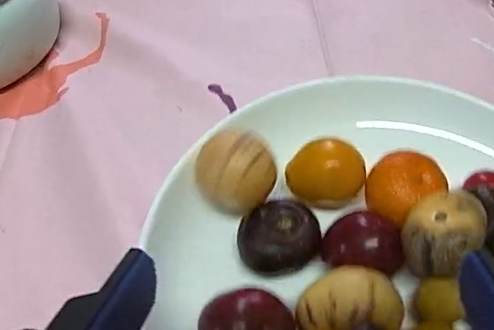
If I drag the tan striped fruit at x=236, y=170 straight away from the yellow-brown fruit at x=443, y=231, which way does it move in the image, left or right? Answer: left
From the camera's viewpoint, on which side of the yellow-brown fruit at x=443, y=231 is the tan striped fruit at x=236, y=170 located: right or left? Answer: left
If rows were numbered upward starting from the bottom edge, which of the tan striped fruit at x=236, y=170 or the yellow-brown fruit at x=443, y=231 would be in a lower-numbered row? Answer: the yellow-brown fruit
Would the part of the white plate at x=378, y=97 be in the half of this photo touching the neighbouring image if the neighbour went on the right? Answer: yes
